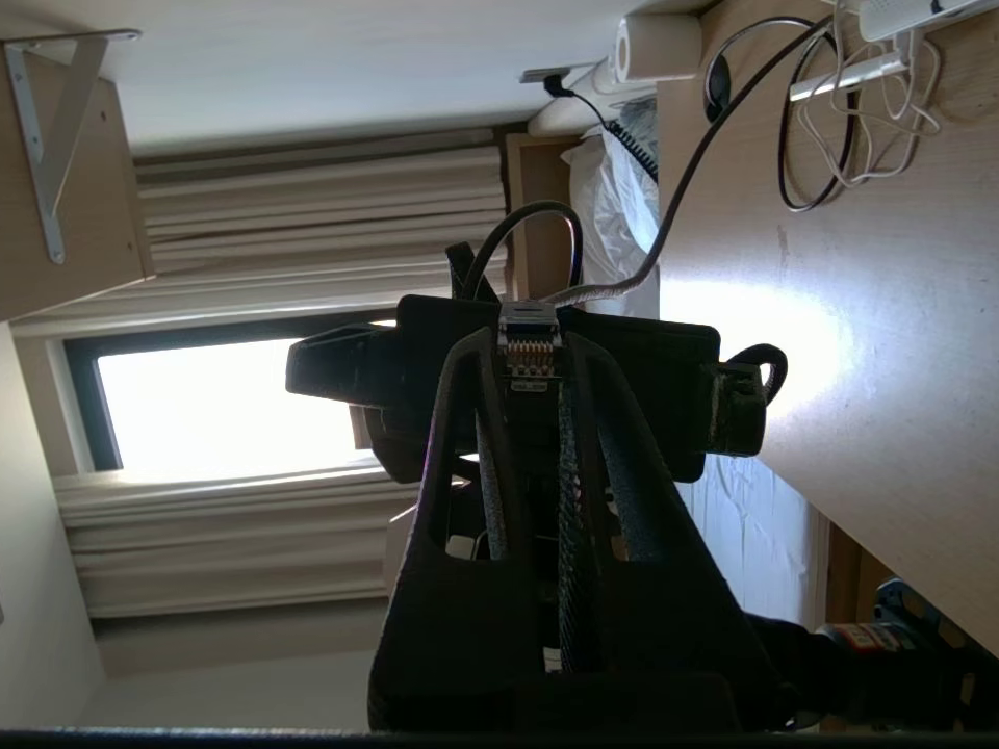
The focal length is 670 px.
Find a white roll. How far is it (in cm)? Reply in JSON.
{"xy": [658, 45], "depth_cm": 87.6}
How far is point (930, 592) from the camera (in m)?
0.535
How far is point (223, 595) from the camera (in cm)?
295.6
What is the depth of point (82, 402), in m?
2.776
